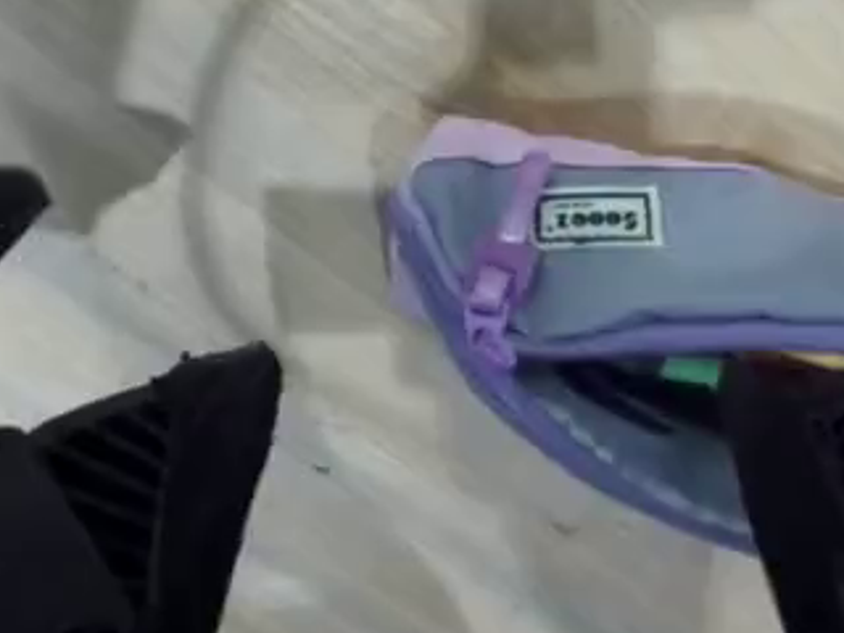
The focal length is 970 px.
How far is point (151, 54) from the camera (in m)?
0.317
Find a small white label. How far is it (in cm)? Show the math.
Location: (586, 214)
Edges: (539, 216), (660, 216)
Apparent size = 660 - 539 = 121 px
True size ≈ 3.5 cm
Distance from the camera = focal length * true size / apparent size = 970 * 3.5 / 121 = 28.1 cm
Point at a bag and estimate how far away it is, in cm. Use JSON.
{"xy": [605, 265], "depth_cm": 27.1}
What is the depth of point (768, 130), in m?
0.330
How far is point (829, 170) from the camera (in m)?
0.335
